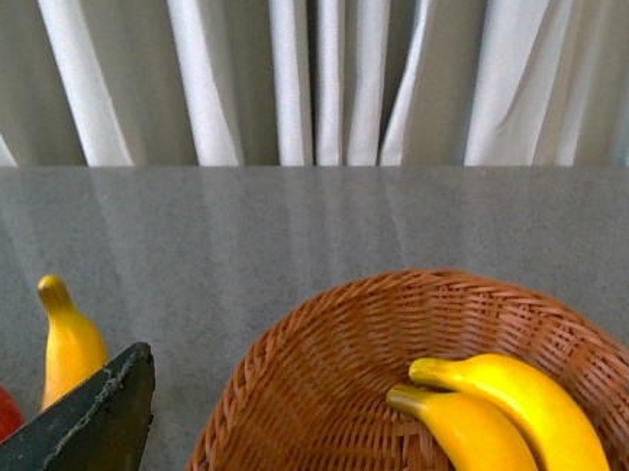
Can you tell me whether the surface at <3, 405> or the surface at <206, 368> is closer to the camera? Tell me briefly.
The surface at <3, 405>.

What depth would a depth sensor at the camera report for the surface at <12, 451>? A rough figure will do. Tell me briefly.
Roughly 3 inches from the viewpoint.

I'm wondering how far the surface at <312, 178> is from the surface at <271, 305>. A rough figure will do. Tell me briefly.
About 9 inches.

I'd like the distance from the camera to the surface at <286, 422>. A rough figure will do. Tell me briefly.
Maybe 13 inches.

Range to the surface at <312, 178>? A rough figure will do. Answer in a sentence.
It's 26 inches away.

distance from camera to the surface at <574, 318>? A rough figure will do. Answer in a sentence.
It's 13 inches away.

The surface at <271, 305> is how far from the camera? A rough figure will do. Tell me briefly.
Looks like 19 inches.

